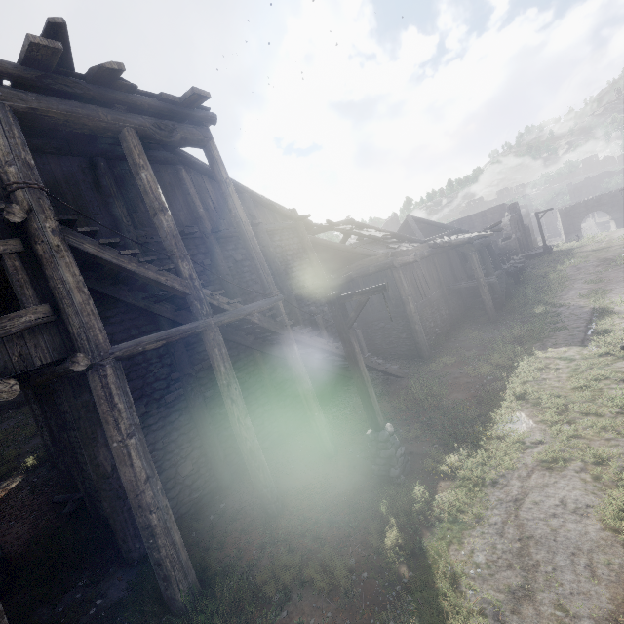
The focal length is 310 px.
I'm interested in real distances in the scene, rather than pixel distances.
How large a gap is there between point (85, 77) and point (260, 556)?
10.5 metres

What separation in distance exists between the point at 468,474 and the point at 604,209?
55748mm

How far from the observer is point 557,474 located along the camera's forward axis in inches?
242

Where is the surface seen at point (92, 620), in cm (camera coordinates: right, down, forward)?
(-427, 600, 606)

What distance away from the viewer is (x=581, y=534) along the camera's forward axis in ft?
16.0

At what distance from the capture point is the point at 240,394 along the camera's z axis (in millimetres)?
7633

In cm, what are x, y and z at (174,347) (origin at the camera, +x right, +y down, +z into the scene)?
(-391, 101, 884)

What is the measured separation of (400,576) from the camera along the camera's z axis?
17.2 feet

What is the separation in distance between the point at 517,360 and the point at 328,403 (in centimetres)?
739

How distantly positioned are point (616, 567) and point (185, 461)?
876 centimetres

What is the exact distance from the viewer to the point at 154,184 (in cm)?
727

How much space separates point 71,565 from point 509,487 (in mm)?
10099

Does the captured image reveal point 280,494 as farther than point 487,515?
Yes

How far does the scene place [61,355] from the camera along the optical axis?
557 cm

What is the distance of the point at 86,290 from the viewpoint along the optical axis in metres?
5.88

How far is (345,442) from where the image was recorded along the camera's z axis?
10.1 m

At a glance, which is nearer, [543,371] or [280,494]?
[280,494]

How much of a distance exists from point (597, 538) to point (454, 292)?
16723mm

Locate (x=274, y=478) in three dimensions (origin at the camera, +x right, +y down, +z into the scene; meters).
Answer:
(-1.10, 4.85, 9.11)

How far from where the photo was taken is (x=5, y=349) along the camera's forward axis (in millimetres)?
5043

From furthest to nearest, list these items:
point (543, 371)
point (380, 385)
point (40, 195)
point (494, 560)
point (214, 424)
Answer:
point (380, 385) → point (543, 371) → point (214, 424) → point (40, 195) → point (494, 560)

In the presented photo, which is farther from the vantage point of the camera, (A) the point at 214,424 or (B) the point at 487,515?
(A) the point at 214,424

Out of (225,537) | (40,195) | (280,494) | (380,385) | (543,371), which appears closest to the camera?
(40,195)
